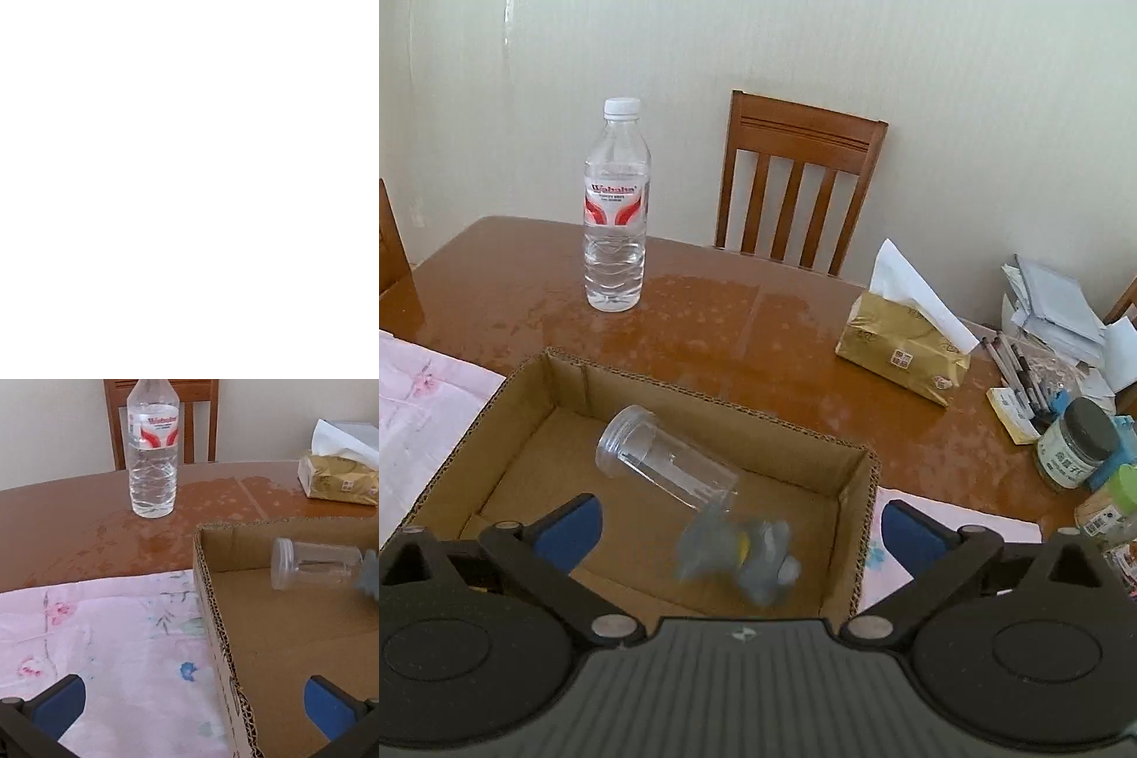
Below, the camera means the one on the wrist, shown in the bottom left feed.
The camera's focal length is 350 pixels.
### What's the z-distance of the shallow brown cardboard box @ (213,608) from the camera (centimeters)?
about 25.8 centimeters

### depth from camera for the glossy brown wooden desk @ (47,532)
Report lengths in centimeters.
about 46.2 centimeters

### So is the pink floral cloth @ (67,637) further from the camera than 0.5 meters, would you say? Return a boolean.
false

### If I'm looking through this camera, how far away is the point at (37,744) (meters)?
about 0.068 meters

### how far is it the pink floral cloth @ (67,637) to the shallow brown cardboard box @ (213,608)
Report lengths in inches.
about 5.9 inches

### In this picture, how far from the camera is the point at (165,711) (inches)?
about 10.4 inches

